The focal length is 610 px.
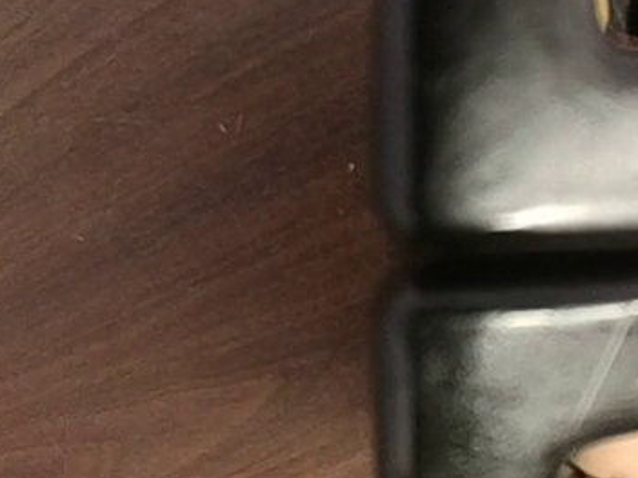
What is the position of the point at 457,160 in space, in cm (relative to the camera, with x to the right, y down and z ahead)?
(0.9, -0.5, 3.8)

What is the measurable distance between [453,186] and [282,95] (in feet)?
0.53

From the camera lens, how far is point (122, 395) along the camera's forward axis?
8.34 inches

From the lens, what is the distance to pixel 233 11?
0.640ft

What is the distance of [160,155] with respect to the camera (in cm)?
20.3

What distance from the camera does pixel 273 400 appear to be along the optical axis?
198mm

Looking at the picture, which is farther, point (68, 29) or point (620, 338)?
point (68, 29)

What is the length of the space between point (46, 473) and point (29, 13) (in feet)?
0.59

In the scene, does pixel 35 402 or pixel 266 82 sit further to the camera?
pixel 35 402

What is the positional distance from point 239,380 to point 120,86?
0.11 meters

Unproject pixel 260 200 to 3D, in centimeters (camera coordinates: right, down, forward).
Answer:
(-1.9, -1.2, 19.6)

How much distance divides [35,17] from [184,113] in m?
0.08

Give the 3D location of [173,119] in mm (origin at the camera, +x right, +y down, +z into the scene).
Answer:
(-50, -39, 201)

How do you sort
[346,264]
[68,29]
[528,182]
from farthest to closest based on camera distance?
[68,29]
[346,264]
[528,182]

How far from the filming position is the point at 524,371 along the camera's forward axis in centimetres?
4.1

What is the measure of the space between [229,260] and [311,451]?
6.8 cm

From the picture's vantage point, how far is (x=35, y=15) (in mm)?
215

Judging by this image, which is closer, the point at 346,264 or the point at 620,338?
the point at 620,338

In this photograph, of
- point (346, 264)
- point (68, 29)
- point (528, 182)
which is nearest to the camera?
point (528, 182)

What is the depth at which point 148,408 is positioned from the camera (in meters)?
0.21

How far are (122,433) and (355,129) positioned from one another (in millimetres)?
137

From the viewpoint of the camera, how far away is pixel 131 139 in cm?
20.6

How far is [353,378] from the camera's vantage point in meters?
0.19
